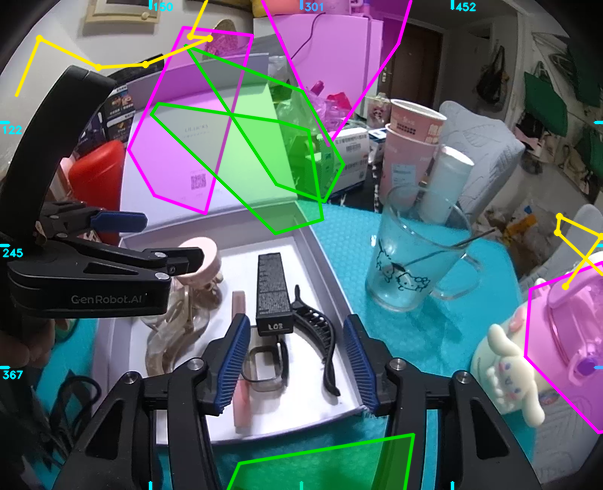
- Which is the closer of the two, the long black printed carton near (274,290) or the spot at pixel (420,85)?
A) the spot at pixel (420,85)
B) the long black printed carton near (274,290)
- B
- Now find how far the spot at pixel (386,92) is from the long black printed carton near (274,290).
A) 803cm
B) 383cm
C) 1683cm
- B
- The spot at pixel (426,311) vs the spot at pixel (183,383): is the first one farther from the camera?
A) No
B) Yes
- B
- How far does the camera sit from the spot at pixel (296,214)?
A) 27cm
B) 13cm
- A
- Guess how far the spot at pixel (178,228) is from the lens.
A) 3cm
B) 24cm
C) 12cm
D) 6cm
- B
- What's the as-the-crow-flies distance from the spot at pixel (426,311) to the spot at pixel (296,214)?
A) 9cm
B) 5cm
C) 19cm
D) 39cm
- C
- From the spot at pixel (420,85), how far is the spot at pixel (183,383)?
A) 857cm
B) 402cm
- B
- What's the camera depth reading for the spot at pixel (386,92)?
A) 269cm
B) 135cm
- A
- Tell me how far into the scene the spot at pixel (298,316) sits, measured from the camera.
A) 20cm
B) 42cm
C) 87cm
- A
